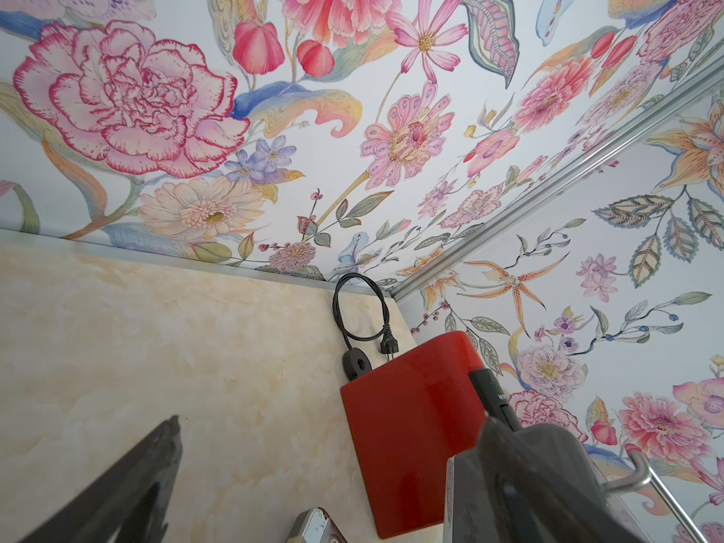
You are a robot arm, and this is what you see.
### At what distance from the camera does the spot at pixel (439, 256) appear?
866 mm

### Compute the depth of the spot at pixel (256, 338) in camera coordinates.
397 mm

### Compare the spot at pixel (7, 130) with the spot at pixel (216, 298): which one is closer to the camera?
the spot at pixel (7, 130)

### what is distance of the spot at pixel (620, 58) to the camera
493 mm

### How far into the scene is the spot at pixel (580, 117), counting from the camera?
590 mm

